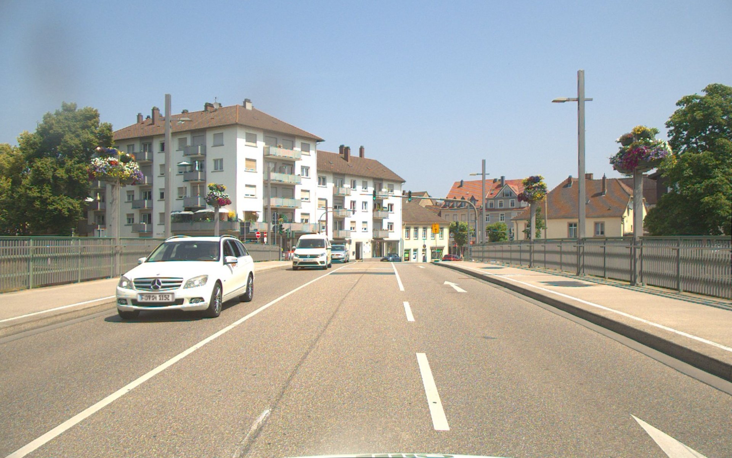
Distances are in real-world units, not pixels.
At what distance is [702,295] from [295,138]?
66578mm

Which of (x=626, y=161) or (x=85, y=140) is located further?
(x=85, y=140)

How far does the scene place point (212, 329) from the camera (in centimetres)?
974

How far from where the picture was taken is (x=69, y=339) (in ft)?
29.7

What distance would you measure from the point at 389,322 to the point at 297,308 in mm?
2736

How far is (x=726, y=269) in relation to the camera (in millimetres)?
12676

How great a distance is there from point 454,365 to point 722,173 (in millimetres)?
42168

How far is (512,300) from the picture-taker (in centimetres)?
1457

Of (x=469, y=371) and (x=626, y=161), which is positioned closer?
(x=469, y=371)

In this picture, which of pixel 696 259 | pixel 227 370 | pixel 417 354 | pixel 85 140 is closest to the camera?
pixel 227 370

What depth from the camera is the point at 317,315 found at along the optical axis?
37.3 ft

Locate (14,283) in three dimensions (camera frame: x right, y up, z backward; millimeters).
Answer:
(-8682, -1353, -14941)

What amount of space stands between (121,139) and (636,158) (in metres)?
74.9

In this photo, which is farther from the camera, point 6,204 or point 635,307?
point 6,204

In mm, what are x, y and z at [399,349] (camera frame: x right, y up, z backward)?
(356, -1530, -7944)

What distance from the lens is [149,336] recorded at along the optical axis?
30.3 ft

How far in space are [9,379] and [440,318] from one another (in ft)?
22.5

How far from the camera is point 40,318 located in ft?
34.3

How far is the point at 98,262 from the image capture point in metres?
19.3

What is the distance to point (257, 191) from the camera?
235 ft

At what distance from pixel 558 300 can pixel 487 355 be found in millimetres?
6397

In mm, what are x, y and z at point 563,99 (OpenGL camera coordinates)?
(6854, 4300, -22004)

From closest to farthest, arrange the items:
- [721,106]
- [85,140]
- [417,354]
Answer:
[417,354], [721,106], [85,140]
